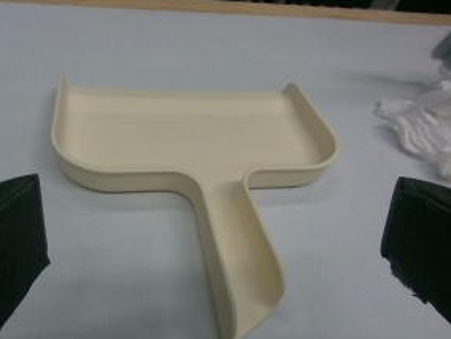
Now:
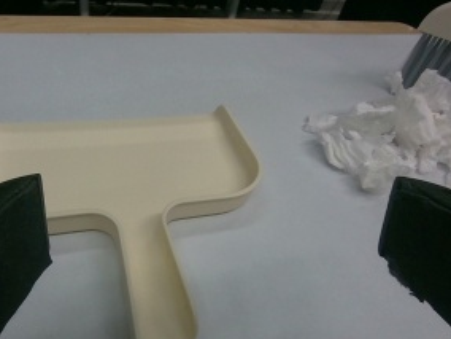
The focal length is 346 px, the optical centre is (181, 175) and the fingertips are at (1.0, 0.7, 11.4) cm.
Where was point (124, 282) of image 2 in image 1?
[208, 241]
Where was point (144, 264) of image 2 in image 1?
[226, 224]
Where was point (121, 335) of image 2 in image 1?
[203, 291]
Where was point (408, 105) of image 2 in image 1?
out of view
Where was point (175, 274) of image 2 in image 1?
[259, 236]
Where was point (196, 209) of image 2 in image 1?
[273, 178]
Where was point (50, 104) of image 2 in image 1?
[123, 72]
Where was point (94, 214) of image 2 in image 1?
[176, 172]
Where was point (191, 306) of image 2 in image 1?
[279, 267]
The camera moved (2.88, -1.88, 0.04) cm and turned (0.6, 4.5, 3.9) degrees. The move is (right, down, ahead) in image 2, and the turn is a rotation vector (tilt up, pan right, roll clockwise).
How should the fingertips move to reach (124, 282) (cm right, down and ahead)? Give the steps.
Match in image 1: (208, 241)
Lens distortion: small
Corrected for the turn = (208, 241) rotated by (-0.6, -4.5, -3.9) degrees = (185, 243)
Shift in x = 185 - 124 = 61 px
Pixels from centre = 185 - 181 = 4 px
Depth = (focal length * move right - pixels from centre * move ahead) / shift = (346 * 2.88 - 4 * 0.04) / 61 = (996.48 - 0.16) / 61 = 996.32 / 61 = 16.3 cm
Right of the camera = (x - centre x) * depth / focal length = (124 - 181) * 16.3 / 346 = -2.7 cm
Down from the camera = (y - centre y) * depth / focal length = (282 - 175) * 16.3 / 346 = 5.0 cm
From the fingertips = (right, down, depth) - fingertips = (-2.7, 5.0, 16.3) - (1.0, 0.7, 11.4) = (-3.7, 4.3, 4.9) cm
Between the fingers? no
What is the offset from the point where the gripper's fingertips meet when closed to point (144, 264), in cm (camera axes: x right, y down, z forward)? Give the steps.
Match in image 1: (226, 224)
Lens distortion: small
Corrected for the turn = (226, 224) rotated by (-0.6, -4.5, -3.9) degrees = (202, 225)
Shift in x = 202 - 144 = 58 px
Pixels from centre = 202 - 181 = 21 px
Depth = (focal length * move right - pixels from centre * move ahead) / shift = (346 * 2.88 - 21 * 0.04) / 58 = (996.48 - 0.84) / 58 = 995.64 / 58 = 17.2 cm
Right of the camera = (x - centre x) * depth / focal length = (144 - 181) * 17.2 / 346 = -1.8 cm
Down from the camera = (y - centre y) * depth / focal length = (264 - 175) * 17.2 / 346 = 4.4 cm
From the fingertips = (right, down, depth) - fingertips = (-1.8, 4.4, 17.2) - (1.0, 0.7, 11.4) = (-2.8, 3.7, 5.8) cm
Between the fingers? no
